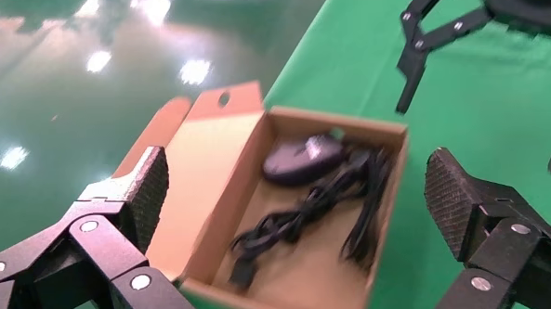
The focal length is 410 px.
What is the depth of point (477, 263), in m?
0.090
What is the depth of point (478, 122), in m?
0.508
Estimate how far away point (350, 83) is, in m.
0.605
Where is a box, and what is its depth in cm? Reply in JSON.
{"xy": [217, 136], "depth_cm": 59.9}
